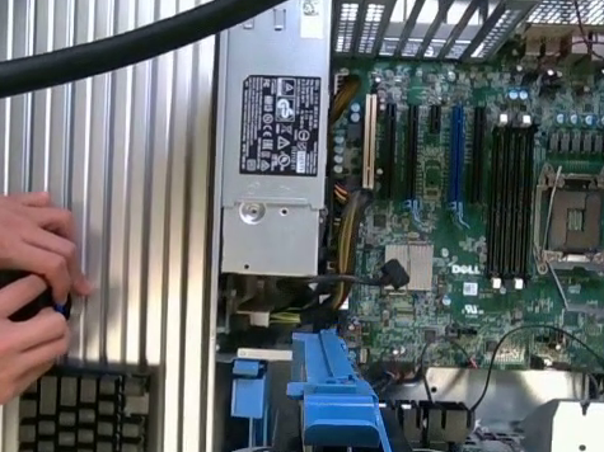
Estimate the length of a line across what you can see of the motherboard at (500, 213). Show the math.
Physical size ≈ 26.3 cm
Opposite edges: (498, 340), (503, 61)
Size in the image = √((503 - 498)² + (340 - 61)²) = 279 px
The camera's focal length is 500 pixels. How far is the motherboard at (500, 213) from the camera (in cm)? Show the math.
Distance = focal length × physical size / size in the image = 500 × 26.3 / 279 = 47.1 cm
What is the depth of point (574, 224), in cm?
46.9
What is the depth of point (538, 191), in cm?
46.8
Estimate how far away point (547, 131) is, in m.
0.47
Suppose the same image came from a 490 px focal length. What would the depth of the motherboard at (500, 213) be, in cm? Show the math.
Distance = focal length × physical size / size in the image = 490 × 26.3 / 279 = 46.2 cm
